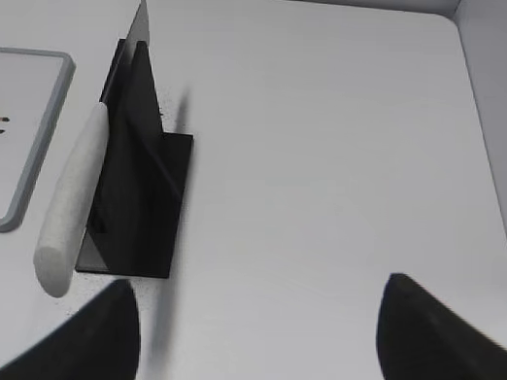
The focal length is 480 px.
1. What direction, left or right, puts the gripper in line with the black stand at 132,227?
left
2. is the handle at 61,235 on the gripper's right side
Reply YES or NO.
NO
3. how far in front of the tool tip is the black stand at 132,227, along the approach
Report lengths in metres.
0.249
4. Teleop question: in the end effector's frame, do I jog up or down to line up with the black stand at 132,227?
down
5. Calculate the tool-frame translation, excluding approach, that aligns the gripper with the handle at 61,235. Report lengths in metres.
left 0.106; down 0.043
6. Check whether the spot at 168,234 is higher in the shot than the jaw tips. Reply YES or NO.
YES
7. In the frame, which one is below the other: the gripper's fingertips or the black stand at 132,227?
the gripper's fingertips
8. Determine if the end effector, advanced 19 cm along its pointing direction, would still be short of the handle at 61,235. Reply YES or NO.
NO
